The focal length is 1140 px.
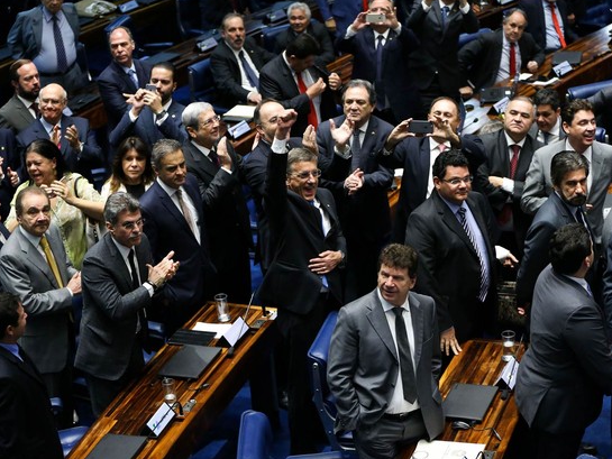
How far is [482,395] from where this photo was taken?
5.17 metres

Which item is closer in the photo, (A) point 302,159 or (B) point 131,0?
(A) point 302,159

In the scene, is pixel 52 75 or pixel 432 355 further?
pixel 52 75

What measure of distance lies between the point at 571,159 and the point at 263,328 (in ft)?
5.87

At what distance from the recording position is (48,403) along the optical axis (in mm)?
4945

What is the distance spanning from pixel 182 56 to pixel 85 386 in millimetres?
4177

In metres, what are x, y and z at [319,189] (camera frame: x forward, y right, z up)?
(6.01, 0.07, 0.21)

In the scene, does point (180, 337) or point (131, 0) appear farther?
point (131, 0)

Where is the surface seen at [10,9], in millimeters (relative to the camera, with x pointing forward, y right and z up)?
(10470, -2714, 2022)

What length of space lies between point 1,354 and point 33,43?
4845 millimetres

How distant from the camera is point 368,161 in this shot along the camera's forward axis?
6.71 m

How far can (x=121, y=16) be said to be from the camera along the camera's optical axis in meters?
10.5

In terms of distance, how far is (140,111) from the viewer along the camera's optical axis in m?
7.41

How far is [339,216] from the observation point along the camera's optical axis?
22.0 feet

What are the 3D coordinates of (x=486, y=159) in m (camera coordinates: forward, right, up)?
(6.79, 1.08, 0.42)

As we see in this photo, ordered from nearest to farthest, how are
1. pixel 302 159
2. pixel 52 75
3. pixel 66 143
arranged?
pixel 302 159 → pixel 66 143 → pixel 52 75

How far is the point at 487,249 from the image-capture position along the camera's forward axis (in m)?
5.85

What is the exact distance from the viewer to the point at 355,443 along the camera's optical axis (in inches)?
210

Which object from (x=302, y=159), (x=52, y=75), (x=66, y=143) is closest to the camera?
(x=302, y=159)

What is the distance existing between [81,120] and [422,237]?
120 inches

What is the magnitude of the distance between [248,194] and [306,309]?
265cm

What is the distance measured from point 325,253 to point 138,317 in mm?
1004

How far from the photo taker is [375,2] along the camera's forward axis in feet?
27.1
